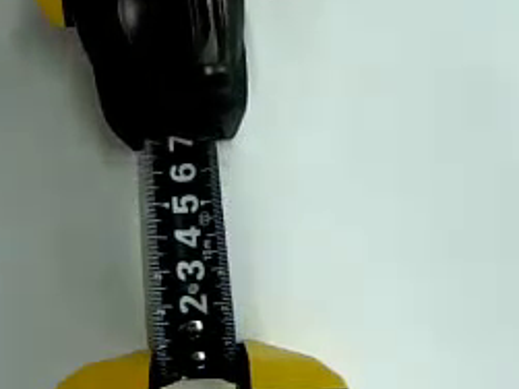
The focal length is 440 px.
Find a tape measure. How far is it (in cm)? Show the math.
Position in the image: (191, 311)
Edge pixels: (146, 262), (226, 255)
Apparent span = √((226 − 146)² + (262 − 255)²) = 80 px
Actual span ≈ 2.3 cm
Distance = focal length × actual span / apparent span = 440 × 2.3 / 80 = 12.6 cm
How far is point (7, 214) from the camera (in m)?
0.145
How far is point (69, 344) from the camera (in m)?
0.128
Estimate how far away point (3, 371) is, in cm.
12.5
